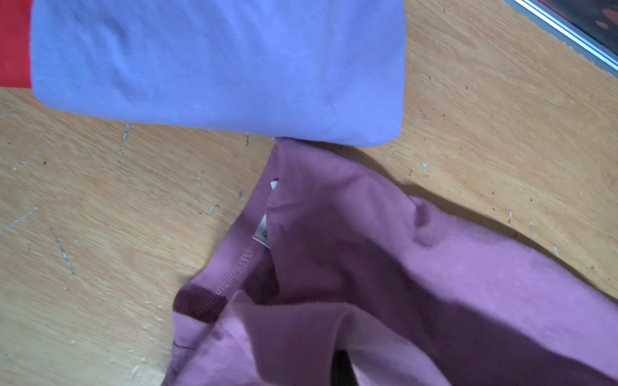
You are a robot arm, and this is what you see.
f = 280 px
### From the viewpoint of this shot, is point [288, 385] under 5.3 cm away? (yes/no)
No

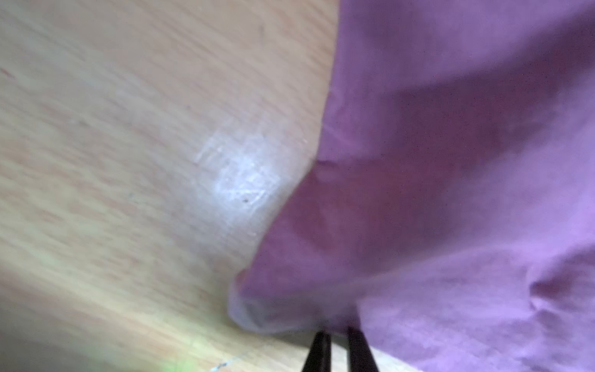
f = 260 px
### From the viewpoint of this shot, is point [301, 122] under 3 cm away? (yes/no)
No

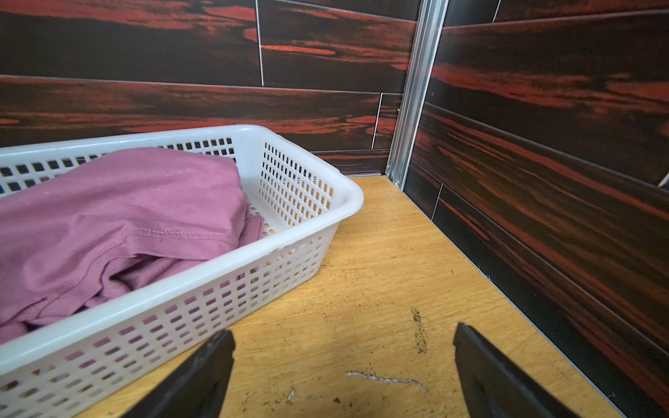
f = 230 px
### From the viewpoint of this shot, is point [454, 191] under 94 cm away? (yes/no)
Yes

